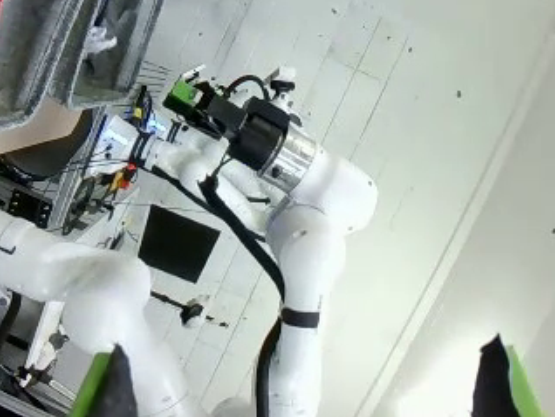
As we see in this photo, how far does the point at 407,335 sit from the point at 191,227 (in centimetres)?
183.4

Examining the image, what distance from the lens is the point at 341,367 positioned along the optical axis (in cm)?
405.6

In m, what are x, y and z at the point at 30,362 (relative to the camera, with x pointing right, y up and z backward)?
(-0.893, -0.560, -2.133)

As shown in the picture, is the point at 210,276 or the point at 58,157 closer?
the point at 58,157

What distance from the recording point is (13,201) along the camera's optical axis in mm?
2022

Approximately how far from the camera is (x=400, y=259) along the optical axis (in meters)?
3.97

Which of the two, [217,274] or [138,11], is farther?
[217,274]

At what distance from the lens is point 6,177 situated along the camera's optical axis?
198.5cm

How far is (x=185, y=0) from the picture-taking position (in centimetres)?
369.8

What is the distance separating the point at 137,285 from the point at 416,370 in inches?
121.84

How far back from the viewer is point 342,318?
401.3 centimetres

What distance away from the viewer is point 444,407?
3.18 meters

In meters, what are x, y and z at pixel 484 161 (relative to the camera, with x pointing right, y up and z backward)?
(1.316, 0.296, -3.880)

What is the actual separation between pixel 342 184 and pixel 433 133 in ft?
10.32

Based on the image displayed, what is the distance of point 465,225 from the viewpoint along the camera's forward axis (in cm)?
391.9

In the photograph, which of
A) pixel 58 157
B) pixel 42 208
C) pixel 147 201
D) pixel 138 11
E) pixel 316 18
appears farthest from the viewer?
pixel 316 18

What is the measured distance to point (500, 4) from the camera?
12.210 ft

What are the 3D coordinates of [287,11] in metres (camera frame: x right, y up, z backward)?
(0.061, 1.199, -3.729)

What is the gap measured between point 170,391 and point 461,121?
3313mm

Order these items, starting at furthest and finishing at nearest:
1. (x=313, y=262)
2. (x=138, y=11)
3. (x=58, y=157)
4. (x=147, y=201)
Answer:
(x=147, y=201) > (x=58, y=157) > (x=138, y=11) > (x=313, y=262)

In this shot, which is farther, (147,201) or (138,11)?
(147,201)

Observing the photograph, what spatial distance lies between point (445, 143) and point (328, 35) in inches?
39.06

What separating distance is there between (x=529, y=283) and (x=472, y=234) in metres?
0.91
